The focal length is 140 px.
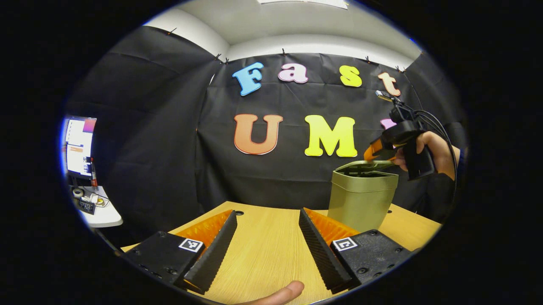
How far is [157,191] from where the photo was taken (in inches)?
19.36

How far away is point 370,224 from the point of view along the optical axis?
259 millimetres

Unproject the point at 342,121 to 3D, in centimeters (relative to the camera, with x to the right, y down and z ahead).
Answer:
(47.0, -25.1, 76.2)

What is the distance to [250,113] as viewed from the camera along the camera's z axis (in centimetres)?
81.9

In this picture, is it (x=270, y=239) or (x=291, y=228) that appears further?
(x=291, y=228)

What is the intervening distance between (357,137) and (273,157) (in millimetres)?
557

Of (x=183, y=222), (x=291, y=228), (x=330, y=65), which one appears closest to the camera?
(x=291, y=228)

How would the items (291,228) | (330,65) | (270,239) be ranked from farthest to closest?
1. (330,65)
2. (291,228)
3. (270,239)

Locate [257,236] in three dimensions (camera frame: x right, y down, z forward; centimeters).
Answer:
(-3.8, 29.9, 36.9)

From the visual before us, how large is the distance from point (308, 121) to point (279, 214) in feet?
2.05

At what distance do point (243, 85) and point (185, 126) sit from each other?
0.51 meters

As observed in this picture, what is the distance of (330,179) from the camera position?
72.2 cm

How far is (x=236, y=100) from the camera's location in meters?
0.83

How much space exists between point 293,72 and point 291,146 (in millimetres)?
658

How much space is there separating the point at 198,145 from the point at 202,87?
1.652ft

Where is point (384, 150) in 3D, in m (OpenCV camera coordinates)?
(0.262, -0.015, 0.227)

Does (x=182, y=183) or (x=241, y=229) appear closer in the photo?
(x=241, y=229)

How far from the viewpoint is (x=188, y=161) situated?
2.284ft

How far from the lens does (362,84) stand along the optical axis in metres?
0.73

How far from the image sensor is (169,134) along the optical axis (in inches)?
23.22

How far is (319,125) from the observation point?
78.4 cm

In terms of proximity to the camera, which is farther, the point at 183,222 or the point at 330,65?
the point at 330,65

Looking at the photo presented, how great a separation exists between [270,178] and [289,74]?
84.6 centimetres
